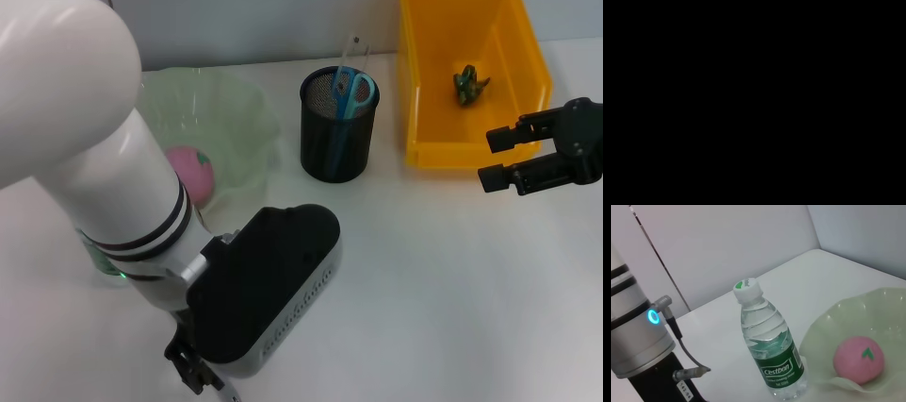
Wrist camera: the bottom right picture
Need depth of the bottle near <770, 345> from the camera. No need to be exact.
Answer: 0.46 meters
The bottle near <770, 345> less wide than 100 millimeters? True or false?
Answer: true
